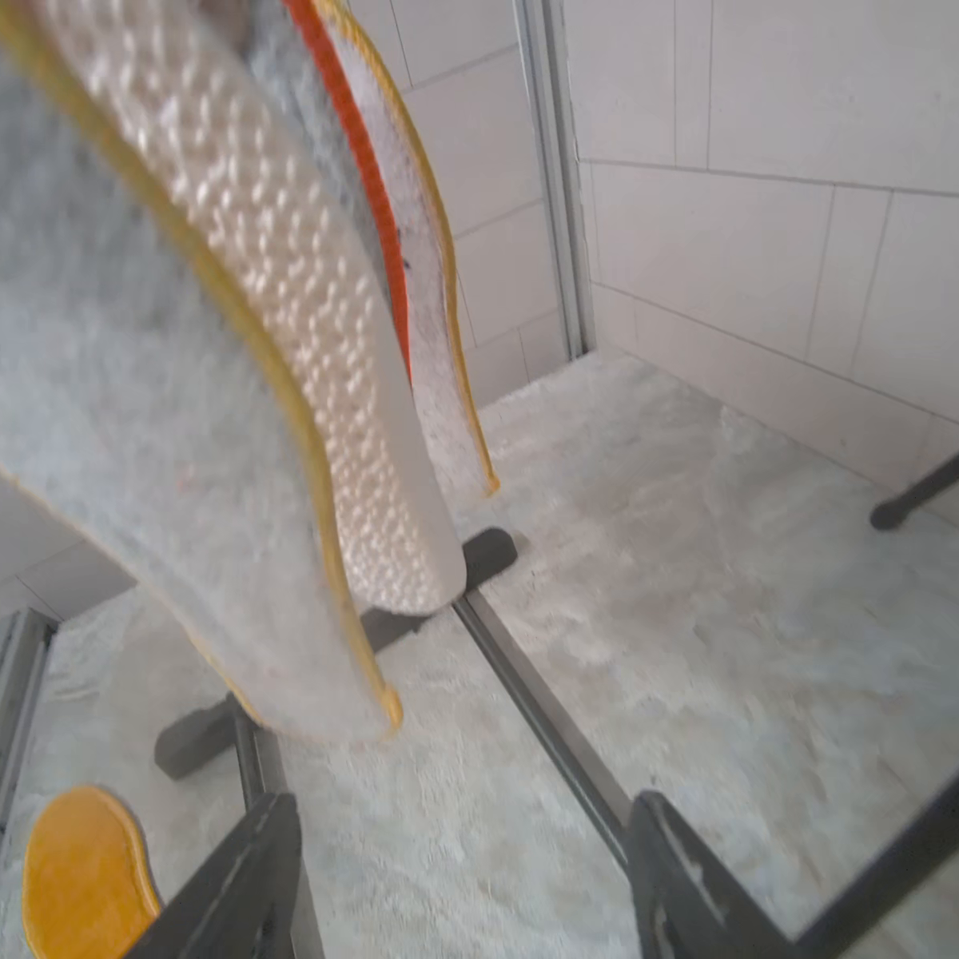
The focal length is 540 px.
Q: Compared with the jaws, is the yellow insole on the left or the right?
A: left
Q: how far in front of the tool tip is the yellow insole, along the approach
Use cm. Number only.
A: 15.3
